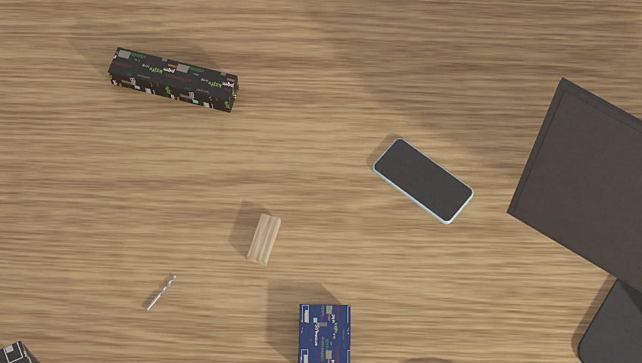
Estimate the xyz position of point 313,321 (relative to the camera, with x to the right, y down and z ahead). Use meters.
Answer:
(-0.010, 0.191, 1.474)

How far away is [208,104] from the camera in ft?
5.37

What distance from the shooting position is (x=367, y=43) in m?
1.70

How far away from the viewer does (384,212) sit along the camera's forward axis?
157.4 cm

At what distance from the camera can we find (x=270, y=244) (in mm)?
1533

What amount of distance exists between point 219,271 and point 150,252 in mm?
104

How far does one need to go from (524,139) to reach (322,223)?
1.100 ft

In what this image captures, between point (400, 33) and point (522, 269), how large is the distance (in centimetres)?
42.8

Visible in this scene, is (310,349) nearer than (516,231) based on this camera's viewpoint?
Yes

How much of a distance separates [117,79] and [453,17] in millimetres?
538

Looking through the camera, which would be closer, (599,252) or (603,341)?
(599,252)

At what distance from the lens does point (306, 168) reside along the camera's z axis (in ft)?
5.26

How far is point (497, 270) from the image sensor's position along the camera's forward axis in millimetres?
1537

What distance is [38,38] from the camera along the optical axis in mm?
1698

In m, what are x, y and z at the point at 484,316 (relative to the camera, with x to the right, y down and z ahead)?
(0.230, 0.190, 1.508)

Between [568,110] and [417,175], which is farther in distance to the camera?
[417,175]

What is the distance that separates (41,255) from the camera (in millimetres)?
1545

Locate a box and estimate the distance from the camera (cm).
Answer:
(173, 79), 162.2 cm
